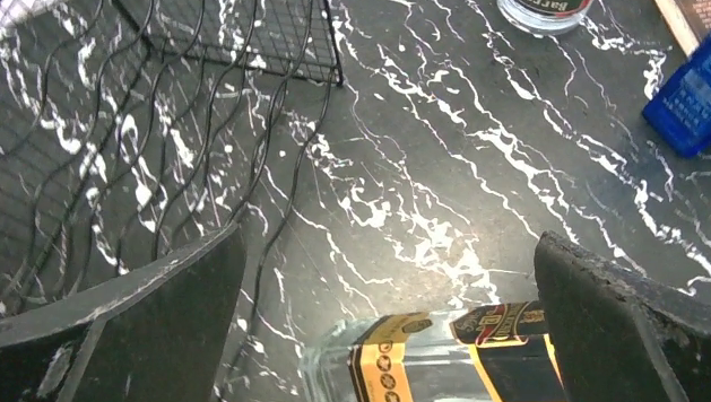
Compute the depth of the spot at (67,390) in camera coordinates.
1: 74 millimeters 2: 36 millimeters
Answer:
1
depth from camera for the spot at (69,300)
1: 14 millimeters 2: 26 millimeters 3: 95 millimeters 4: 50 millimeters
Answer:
3
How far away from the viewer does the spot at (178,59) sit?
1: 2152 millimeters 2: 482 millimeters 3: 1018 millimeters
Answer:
2
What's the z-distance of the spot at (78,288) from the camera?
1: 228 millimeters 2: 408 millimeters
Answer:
2
